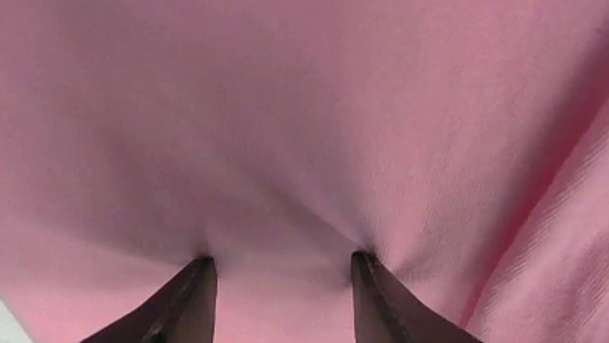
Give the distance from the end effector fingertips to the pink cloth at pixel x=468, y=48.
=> The pink cloth at pixel x=468, y=48 sits 6.8 centimetres from the gripper's fingertips.
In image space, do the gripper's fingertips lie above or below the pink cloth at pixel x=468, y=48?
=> In the photo, the gripper's fingertips are below the pink cloth at pixel x=468, y=48.
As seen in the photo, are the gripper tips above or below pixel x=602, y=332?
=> The gripper tips appear above pixel x=602, y=332 in the photo.
